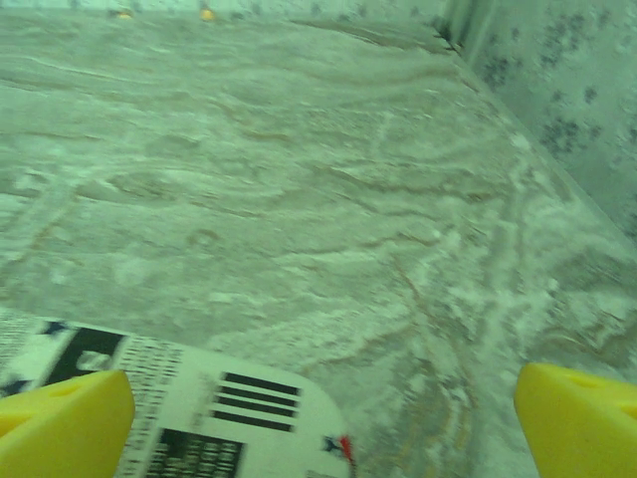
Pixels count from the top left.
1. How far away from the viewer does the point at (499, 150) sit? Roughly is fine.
The camera is 0.27 m from the point at (499, 150).
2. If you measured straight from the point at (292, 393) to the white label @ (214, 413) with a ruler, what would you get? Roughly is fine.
I'd say 0.02 m.
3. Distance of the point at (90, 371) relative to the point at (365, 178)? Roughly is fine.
The distance is about 0.17 m.
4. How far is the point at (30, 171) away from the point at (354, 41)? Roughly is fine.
The distance is about 0.28 m.
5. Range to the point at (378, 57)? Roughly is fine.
Somewhere near 0.34 m.
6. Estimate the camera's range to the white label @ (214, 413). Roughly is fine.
0.11 m from the camera.
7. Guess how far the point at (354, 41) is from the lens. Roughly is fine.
Depth: 0.36 m.
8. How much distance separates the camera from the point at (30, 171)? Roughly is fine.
Close to 0.21 m.
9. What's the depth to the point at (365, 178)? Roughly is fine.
The depth is 0.24 m.
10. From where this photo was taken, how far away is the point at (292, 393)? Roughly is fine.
Estimated at 0.11 m.
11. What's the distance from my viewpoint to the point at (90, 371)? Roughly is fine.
I'd say 0.11 m.
